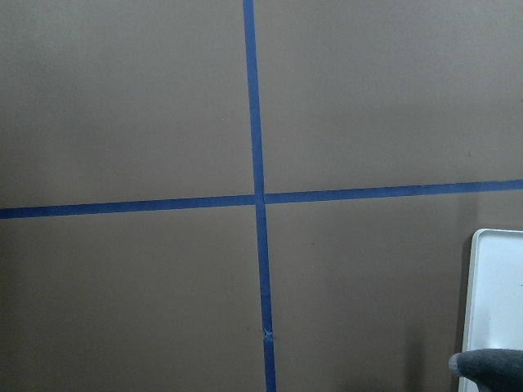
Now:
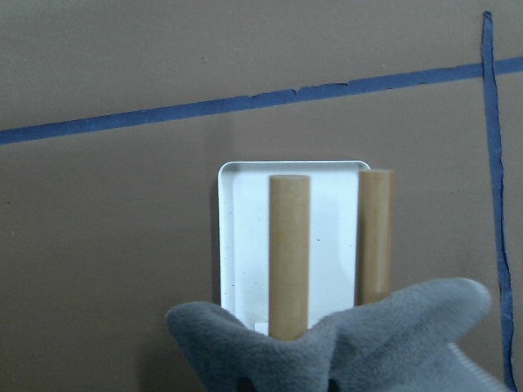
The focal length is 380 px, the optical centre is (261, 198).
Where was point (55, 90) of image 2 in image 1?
[360, 165]
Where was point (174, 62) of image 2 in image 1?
[449, 153]
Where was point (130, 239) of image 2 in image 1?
[400, 278]
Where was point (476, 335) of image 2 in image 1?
out of view
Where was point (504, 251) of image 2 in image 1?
out of view
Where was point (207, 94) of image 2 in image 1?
[470, 178]
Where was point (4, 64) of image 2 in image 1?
[325, 143]
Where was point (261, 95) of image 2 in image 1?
[508, 182]
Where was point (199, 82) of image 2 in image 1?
[465, 169]
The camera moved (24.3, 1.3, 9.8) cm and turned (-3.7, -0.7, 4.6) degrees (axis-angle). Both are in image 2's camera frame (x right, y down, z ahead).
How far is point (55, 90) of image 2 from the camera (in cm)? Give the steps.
Same point in image 1: (360, 165)
Lens distortion: small
Corrected for the turn = (360, 165) rotated by (3.7, 0.7, -4.6) degrees = (362, 132)
Parallax in x = 362 - 55 = 307 px
Pixels from centre = 362 - 261 = 101 px
Depth = (focal length * move right - pixels from centre * move ahead) / parallax = (380 * 24.3 - 101 * 9.8) / 307 = (9234 - 989.8) / 307 = 8244.2 / 307 = 26.9 cm
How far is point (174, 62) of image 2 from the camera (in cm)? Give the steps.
Same point in image 1: (449, 153)
Lens distortion: small
Corrected for the turn = (449, 153) rotated by (3.7, 0.7, -4.6) degrees = (452, 112)
Parallax in x = 452 - 174 = 278 px
Pixels from centre = 452 - 261 = 191 px
Depth = (focal length * move right - pixels from centre * move ahead) / parallax = (380 * 24.3 - 191 * 9.8) / 278 = (9234 - 1871.8) / 278 = 7362.2 / 278 = 26.5 cm
